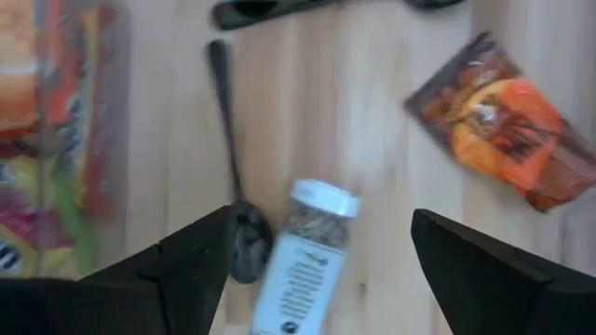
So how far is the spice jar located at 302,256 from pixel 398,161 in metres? Just about 0.103 m.
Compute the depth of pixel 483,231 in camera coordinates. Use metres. It's 0.227 m away.
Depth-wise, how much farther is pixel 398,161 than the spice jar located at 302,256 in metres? Pixel 398,161 sits 0.046 m further back.
